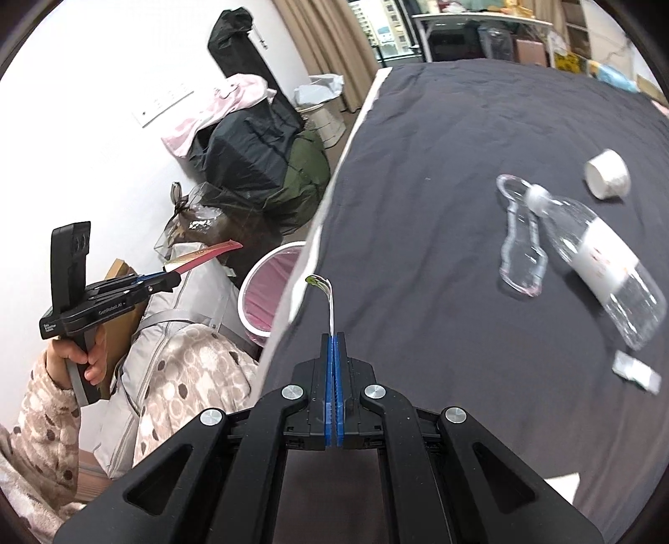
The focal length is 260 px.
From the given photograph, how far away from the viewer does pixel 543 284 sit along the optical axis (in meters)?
0.185

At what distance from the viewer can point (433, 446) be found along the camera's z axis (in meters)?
0.063

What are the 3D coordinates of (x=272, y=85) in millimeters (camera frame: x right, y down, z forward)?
(-304, -1042, 1061)

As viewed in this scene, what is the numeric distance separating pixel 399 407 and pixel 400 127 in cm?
47.2

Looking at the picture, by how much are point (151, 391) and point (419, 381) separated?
0.343 metres

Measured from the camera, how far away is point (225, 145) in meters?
0.751

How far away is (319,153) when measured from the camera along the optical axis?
1.123 metres

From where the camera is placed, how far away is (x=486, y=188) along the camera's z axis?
0.271 m

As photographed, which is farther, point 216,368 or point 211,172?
point 211,172

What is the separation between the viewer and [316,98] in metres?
1.312

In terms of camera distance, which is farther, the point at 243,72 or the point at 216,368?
the point at 243,72

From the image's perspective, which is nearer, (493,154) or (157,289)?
(157,289)

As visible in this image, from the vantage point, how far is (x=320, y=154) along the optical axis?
112.9 centimetres

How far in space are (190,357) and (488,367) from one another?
14.32 inches

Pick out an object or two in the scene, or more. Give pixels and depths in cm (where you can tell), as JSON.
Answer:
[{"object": "white paper cup", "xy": [606, 174]}, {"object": "clear plastic blister pack", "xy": [521, 239]}, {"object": "small white packet", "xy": [635, 371]}, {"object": "clear plastic bottle", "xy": [601, 264]}, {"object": "dark bedspread", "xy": [439, 168], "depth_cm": 31.9}]

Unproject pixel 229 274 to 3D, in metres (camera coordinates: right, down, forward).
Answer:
(-0.293, -0.019, 0.721)

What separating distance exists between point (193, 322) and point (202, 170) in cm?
58.9

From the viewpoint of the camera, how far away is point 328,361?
10.0cm
